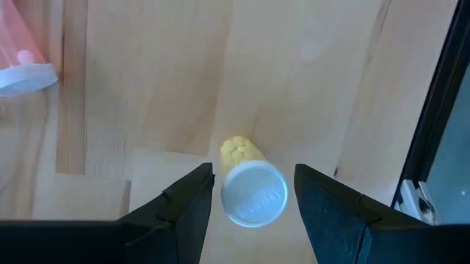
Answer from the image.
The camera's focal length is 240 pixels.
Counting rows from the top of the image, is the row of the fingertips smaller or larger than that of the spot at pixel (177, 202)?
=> The row number is smaller for the fingertips.
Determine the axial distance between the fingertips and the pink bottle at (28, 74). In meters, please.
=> Only counting the approach direction, the pink bottle at (28, 74) is forward of the fingertip plane by 0.019 meters.
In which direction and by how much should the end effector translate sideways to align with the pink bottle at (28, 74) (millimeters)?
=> The lateral move that lines the hand up with the pink bottle at (28, 74) is 110 millimeters left.
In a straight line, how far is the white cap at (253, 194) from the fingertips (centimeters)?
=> Right now, the white cap at (253, 194) is 1.5 centimeters from the gripper tips.
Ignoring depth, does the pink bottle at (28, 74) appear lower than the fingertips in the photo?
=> No.
